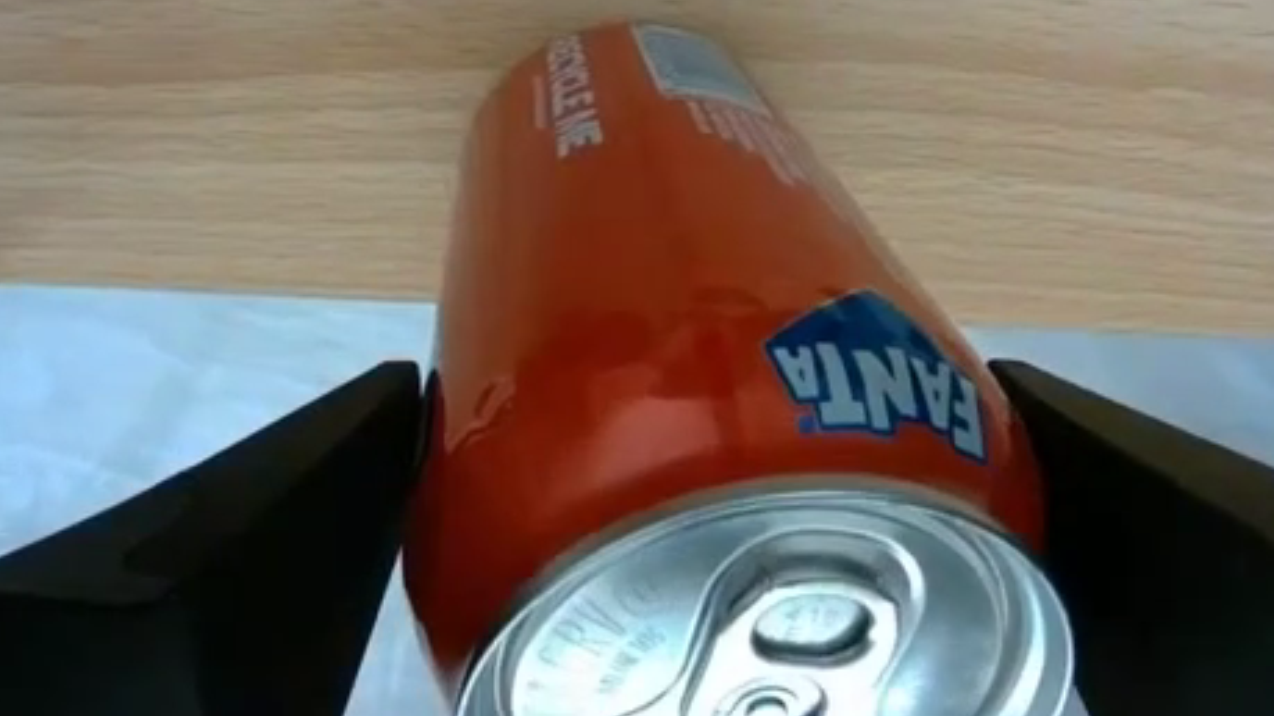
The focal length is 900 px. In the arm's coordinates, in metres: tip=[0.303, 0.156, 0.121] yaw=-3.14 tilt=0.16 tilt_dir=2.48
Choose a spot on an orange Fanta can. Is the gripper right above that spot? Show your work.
Orange Fanta can: at (725, 425)
Going straight down, the gripper lands at: (690, 398)
Gap right in the image ≈ -0.005 m, ignoring height (the point only appears right of the landing spot because of the viewpoint)
Gap up in the image ≈ 0.021 m, ignoring height (the point only appears below the landing spot because of the viewpoint)
Image right, in the arm's axes = (cos(yaw), sin(yaw)) = (cos(-3.14), sin(-3.14)) = (-1.000, -0.002)
Image up, in the arm's axes = (-sin(yaw), cos(yaw)) = (0.002, -1.000)
Move = gap right × image right + gap up × image up = -0.005 × (-1.000, -0.002) + 0.021 × (0.002, -1.000) = (0.005, -0.021) m
New position = tip + move = (0.303, 0.156) + (0.005, -0.021) = (0.308, 0.135) m
Distance to move = √(0.005² + (-0.021)²) = 0.022 m
Lined up (within 0.02 m)? 0.022 ≥ 0.02, so no
